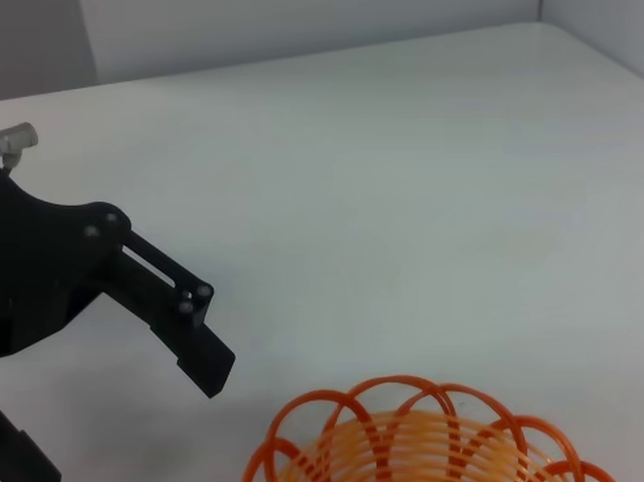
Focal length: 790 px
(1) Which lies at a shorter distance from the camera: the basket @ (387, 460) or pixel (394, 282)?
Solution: the basket @ (387, 460)
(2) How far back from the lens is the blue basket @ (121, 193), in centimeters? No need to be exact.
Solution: can't see any blue basket
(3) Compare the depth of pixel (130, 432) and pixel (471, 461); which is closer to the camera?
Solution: pixel (471, 461)
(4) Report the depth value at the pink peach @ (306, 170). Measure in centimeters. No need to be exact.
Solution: pink peach not found
